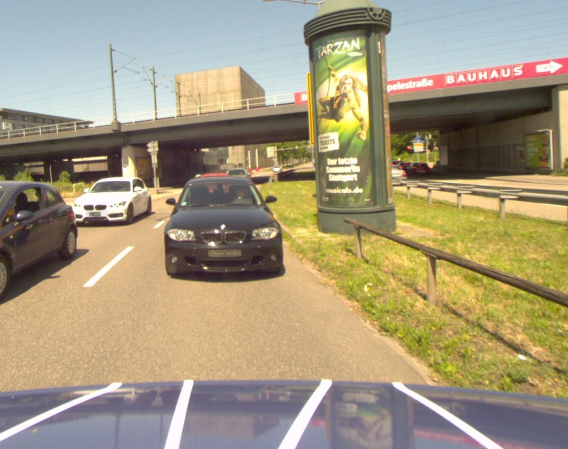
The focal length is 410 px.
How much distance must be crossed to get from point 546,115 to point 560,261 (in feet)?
102

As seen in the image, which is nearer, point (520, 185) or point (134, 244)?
point (134, 244)

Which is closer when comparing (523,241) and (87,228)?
(523,241)

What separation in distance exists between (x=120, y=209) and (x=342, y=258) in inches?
276

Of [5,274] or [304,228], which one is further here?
[304,228]

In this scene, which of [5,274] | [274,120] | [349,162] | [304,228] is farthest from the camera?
[274,120]

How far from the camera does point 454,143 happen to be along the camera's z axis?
181ft

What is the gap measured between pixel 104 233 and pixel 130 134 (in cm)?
3402

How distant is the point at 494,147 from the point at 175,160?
112ft

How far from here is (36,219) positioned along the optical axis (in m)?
5.91

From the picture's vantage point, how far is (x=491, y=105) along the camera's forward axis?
111ft

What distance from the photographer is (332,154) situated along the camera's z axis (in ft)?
27.7

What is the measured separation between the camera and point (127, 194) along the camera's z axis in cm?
1300

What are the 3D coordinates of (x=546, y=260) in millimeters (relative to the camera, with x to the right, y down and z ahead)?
(3727, 471, 7292)

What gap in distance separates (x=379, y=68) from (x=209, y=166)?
6710 cm

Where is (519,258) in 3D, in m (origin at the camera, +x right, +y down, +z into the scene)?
(3.44, 0.46, 7.42)

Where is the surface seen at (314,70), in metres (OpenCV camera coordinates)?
(0.55, -3.20, 8.56)

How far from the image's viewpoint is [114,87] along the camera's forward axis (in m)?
37.7

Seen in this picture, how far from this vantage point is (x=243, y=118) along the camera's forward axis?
35958mm

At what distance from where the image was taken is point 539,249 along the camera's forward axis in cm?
811

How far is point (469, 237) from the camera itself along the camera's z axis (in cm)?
909

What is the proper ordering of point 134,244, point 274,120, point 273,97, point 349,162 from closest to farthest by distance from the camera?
point 349,162, point 134,244, point 273,97, point 274,120

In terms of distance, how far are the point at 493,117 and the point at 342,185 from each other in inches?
1505
